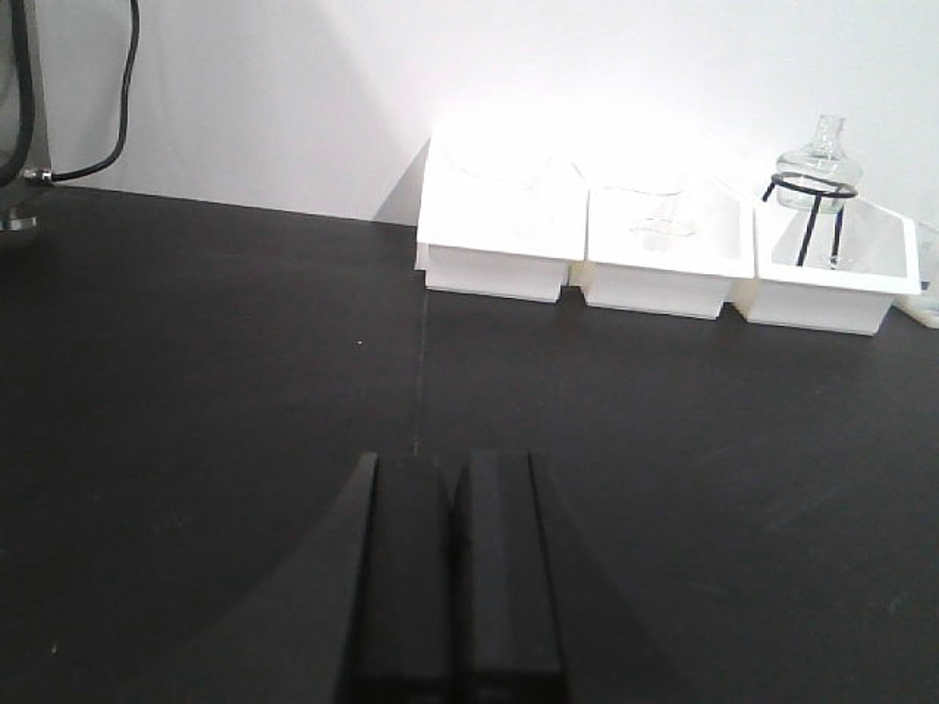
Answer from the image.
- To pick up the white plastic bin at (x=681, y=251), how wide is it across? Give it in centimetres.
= 15.5
